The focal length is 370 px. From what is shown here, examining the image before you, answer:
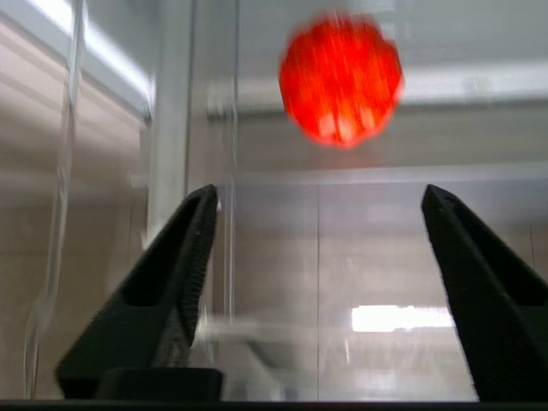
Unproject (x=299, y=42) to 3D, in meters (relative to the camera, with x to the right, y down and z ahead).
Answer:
(0.015, -0.095, 0.215)

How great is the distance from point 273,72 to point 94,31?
132 millimetres

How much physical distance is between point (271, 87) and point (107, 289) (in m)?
1.07

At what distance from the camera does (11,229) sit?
122.3cm

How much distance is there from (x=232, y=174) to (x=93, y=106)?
159 mm

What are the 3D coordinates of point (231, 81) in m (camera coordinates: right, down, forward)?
(-0.036, -0.105, 0.315)

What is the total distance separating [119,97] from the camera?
31.4cm

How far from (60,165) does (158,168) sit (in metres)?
0.47

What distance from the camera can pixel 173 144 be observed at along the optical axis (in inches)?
9.36

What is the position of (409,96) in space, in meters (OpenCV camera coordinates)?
(0.115, -0.092, 0.307)

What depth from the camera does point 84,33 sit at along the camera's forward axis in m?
0.23

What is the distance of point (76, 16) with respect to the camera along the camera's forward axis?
0.724ft

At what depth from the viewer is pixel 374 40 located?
0.674 feet

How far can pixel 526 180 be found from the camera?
0.31 meters

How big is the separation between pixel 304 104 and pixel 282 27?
0.368ft

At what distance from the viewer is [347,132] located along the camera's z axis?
0.719 feet

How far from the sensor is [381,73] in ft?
0.67

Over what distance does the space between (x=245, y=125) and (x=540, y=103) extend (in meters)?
0.26
